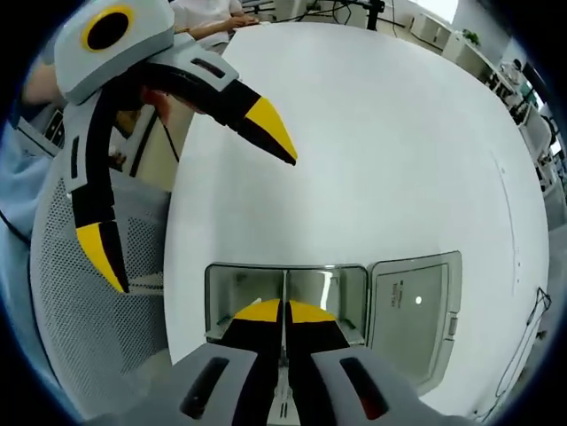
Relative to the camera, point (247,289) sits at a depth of 16.1 centimeters.
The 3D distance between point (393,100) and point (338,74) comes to 9.6 centimeters.
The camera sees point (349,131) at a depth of 19.6 centimeters.
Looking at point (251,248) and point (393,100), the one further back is point (393,100).
